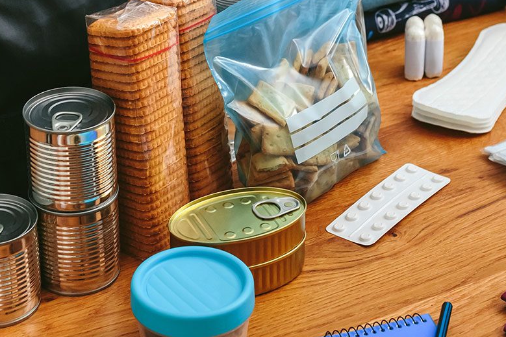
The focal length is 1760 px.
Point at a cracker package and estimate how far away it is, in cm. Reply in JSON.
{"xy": [142, 117], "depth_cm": 114.4}
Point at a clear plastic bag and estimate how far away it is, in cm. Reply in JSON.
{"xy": [298, 80], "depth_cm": 122.1}
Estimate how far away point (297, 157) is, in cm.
120.5
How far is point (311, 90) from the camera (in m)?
1.22
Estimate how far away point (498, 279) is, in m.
1.15
